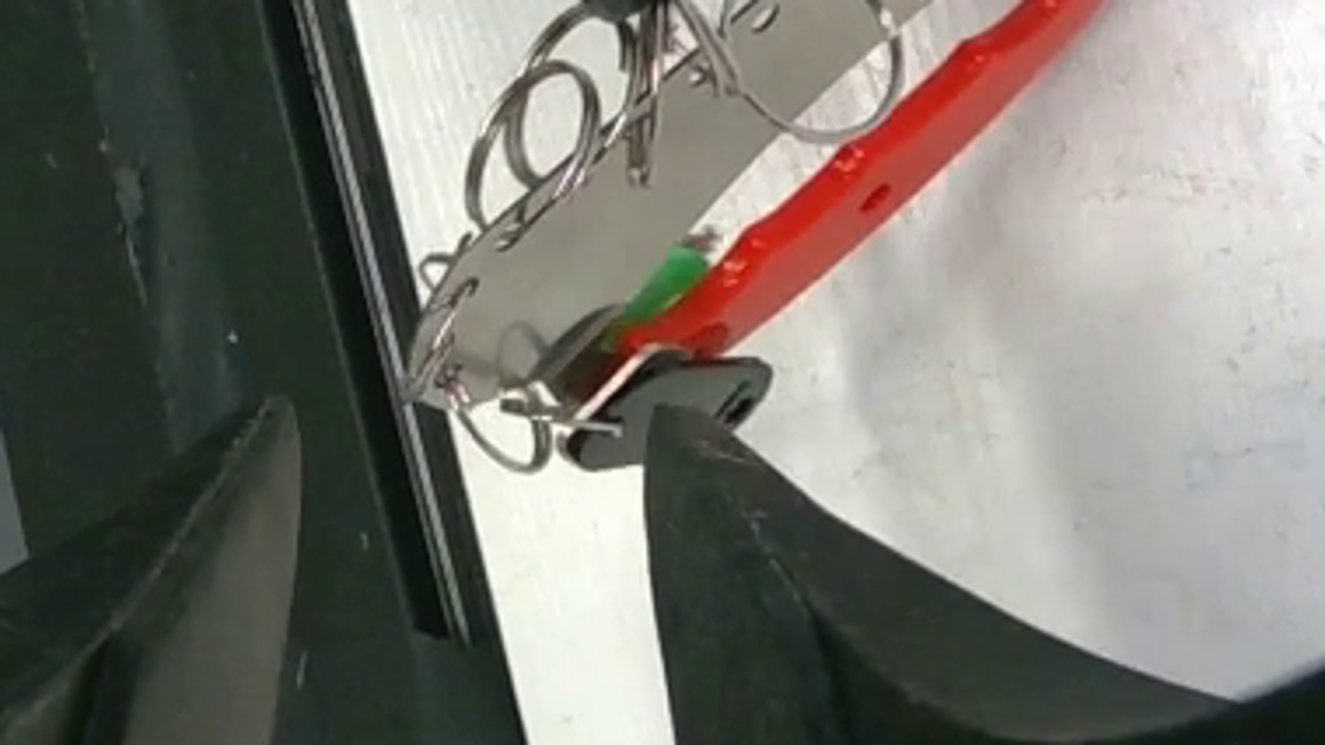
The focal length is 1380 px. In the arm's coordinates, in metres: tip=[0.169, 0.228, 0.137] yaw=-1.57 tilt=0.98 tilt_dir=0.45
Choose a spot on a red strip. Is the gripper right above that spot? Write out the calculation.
Red strip: at (886, 169)
Spot straight below the gripper: (863, 343)
Offset right in the image ≈ 0.017 m
Offset up in the image ≈ 0.032 m
Image right, in the arm's axes = (cos(yaw), sin(yaw)) = (cos(-1.57), sin(-1.57)) = (0.001, -1.000)
Image up, in the arm's axes = (-sin(yaw), cos(yaw)) = (1.000, 0.001)
Move = offset right * image right + offset up * image up = 0.017 * (0.001, -1.000) + 0.032 * (1.000, 0.001) = (0.032, -0.017) m
Target = tip + move = (0.169, 0.228) + (0.032, -0.017) = (0.201, 0.211) m
Length of the move = sqrt(0.032^2 + (-0.017)^2) = 0.036 m
Lined up (within 0.02 m)? 0.036 >= 0.02, so no
